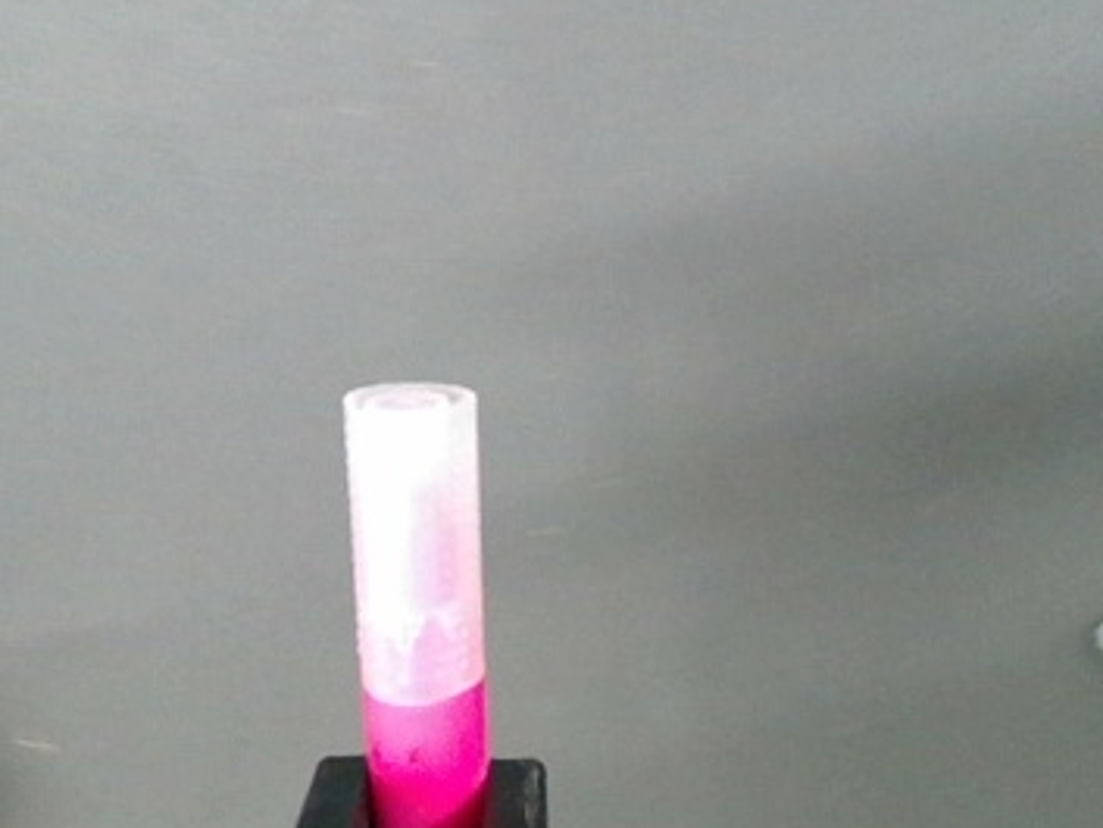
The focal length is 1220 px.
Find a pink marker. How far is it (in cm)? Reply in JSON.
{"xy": [414, 435], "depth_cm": 13.8}
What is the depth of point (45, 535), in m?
0.427
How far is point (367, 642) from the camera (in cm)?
14.8
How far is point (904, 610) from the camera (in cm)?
43.5
